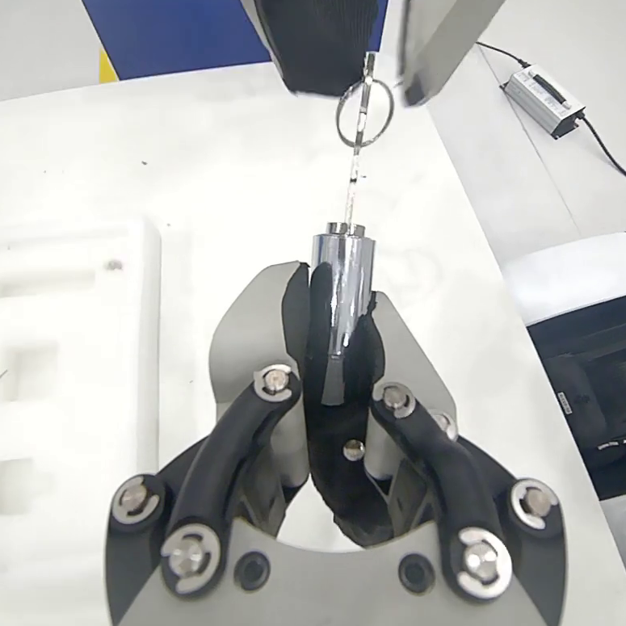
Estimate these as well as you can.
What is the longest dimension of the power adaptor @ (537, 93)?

284 mm

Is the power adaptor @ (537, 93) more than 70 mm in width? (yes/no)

Yes

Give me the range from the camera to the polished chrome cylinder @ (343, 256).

109 mm

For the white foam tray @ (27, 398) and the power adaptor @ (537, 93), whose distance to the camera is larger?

The power adaptor

